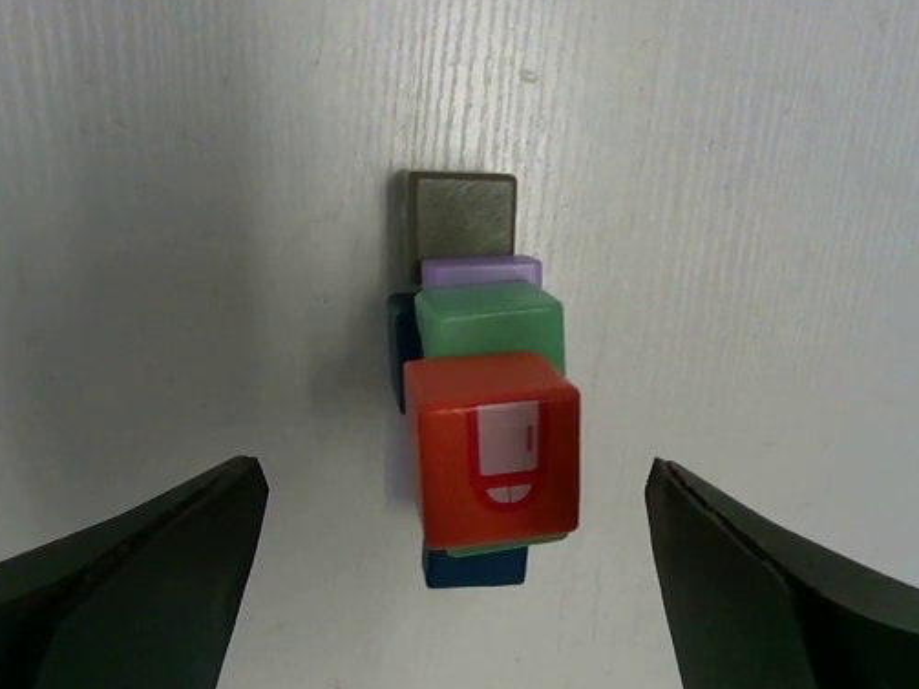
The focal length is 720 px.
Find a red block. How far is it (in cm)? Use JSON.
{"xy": [494, 421], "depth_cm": 12.7}
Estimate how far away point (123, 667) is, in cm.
9.3
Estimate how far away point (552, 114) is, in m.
0.215
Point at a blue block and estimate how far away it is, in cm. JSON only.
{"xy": [494, 569], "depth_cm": 20.7}
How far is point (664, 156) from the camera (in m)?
0.225
